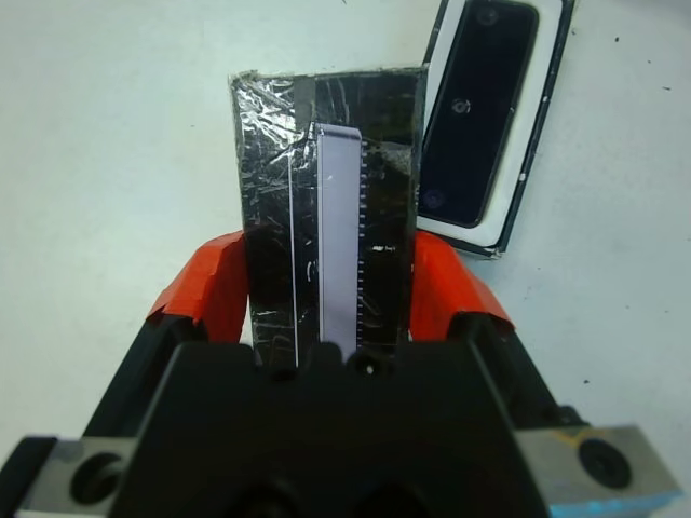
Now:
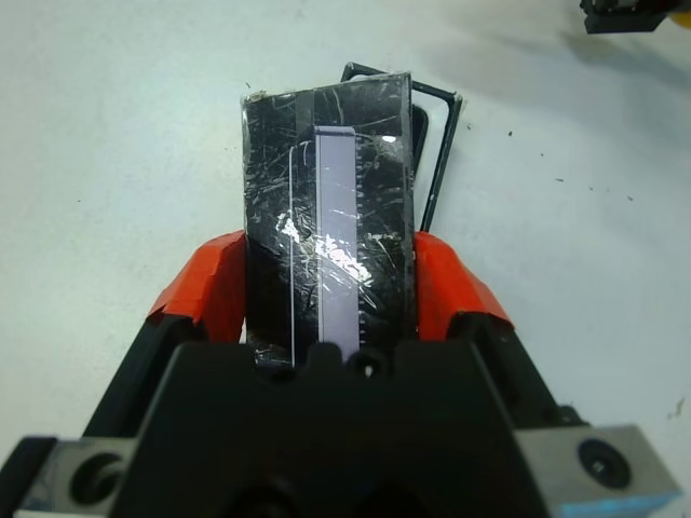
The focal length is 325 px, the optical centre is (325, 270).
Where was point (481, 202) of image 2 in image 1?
[581, 115]
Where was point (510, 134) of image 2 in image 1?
[616, 40]
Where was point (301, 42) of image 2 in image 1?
out of view
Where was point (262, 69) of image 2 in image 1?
out of view
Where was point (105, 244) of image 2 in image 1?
[217, 161]
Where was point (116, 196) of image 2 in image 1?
[224, 117]
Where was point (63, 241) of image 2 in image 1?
[181, 158]
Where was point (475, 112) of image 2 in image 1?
[579, 21]
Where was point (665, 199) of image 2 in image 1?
out of view
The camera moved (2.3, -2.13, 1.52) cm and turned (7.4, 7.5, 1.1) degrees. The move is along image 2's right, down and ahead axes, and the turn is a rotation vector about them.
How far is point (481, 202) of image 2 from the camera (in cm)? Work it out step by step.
In image 1: (581, 115)
Lens distortion: small
With the camera's turn undone = (581, 115) rotated by (-7.4, -7.5, -1.1) degrees = (506, 170)
Shift in y = 170 − 202 = -32 px
Pixels from centre = 170 − 270 = -100 px
Depth = (focal length × move down − pixels from centre × move ahead) ÷ shift = (325 × (-2.13) − (-100) × 1.52) ÷ (-32) = (-692.25 − (-152)) ÷ (-32) = -540.25 ÷ (-32) = 16.9 cm
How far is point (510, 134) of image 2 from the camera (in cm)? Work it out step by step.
In image 1: (616, 40)
Lens distortion: too large to triangulate
Depth ≈ 17.2 cm
